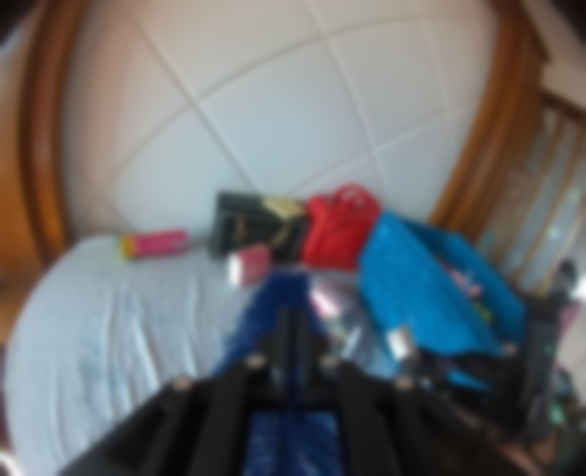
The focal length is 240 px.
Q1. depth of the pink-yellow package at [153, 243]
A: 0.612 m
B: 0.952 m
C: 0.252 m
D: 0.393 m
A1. A

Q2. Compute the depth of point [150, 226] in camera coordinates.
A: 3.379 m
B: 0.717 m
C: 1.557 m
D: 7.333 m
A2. B

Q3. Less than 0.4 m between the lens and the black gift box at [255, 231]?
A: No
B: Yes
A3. A

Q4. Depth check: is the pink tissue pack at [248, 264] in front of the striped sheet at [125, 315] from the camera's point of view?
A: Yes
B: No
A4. B

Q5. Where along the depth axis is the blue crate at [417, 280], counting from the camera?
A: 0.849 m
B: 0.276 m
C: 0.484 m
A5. C

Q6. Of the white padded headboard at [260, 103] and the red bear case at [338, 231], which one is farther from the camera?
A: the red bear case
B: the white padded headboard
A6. A

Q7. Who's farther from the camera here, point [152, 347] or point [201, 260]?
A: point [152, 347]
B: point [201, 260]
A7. B

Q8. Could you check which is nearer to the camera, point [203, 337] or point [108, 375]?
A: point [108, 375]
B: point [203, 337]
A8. A

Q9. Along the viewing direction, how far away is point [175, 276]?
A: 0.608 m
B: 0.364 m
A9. A

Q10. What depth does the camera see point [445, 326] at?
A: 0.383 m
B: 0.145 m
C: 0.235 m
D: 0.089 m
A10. A

